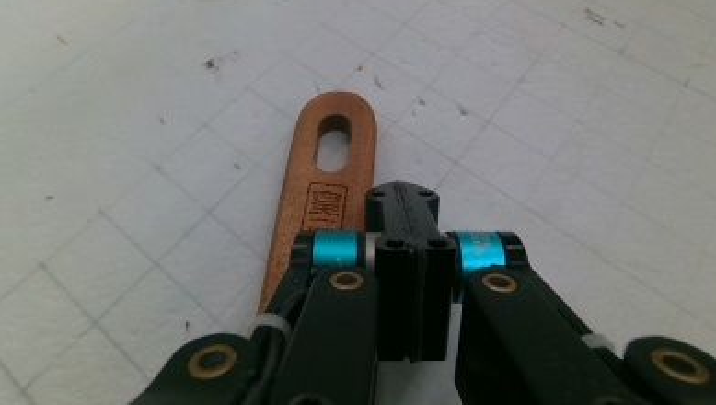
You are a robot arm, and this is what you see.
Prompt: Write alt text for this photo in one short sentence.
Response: A black gripper over a brown wooden handle on a pale surface marked with grid lines.

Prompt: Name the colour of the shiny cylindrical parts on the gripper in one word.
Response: Blue

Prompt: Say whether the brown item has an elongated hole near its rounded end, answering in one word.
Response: Yes

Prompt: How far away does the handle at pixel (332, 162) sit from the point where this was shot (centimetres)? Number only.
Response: 12.4

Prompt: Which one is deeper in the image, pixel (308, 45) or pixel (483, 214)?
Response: pixel (308, 45)

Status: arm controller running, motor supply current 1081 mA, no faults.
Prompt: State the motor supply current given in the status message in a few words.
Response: 1081 mA

